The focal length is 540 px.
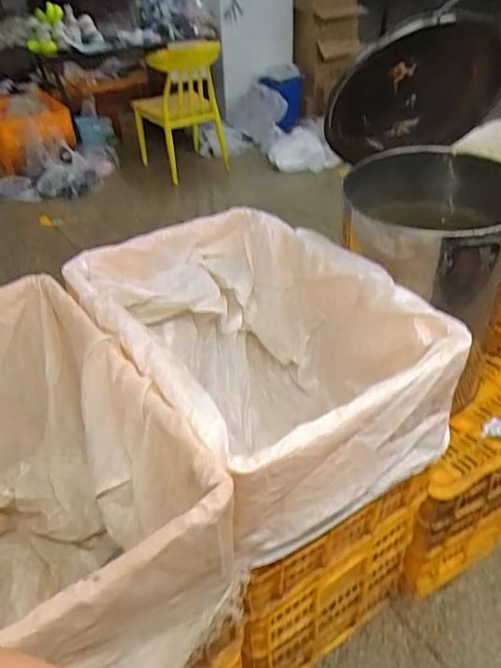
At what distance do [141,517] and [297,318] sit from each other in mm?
596

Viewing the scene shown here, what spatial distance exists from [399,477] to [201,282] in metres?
0.62

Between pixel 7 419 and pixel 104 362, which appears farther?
pixel 7 419

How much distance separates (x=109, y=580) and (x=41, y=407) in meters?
0.63

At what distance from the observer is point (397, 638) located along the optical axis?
4.230 feet

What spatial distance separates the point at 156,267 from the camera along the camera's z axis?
4.028 feet

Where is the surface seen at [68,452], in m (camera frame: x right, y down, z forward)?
(-0.341, 0.222, 1.006)

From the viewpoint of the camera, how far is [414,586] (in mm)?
1319

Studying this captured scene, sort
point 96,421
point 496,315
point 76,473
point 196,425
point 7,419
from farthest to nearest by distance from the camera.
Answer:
point 496,315, point 7,419, point 76,473, point 96,421, point 196,425

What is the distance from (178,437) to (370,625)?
2.934ft

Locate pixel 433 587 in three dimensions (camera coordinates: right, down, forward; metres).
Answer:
(0.457, 0.632, 1.340)

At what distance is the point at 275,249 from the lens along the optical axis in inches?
48.61

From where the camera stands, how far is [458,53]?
40.54 inches

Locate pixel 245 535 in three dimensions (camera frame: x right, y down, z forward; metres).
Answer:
(-0.007, 0.283, 0.754)

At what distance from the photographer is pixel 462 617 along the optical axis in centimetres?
131.6

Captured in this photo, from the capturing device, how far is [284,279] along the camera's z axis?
4.015 feet

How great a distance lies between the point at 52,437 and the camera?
101.8cm

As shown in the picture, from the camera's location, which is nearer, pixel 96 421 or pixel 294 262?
pixel 96 421

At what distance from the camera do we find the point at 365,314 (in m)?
1.06

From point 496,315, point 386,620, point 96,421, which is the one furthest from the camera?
point 496,315

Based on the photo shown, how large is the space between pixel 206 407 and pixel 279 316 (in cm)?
51.4

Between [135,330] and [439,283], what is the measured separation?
0.59m

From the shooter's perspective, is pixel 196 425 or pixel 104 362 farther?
pixel 104 362
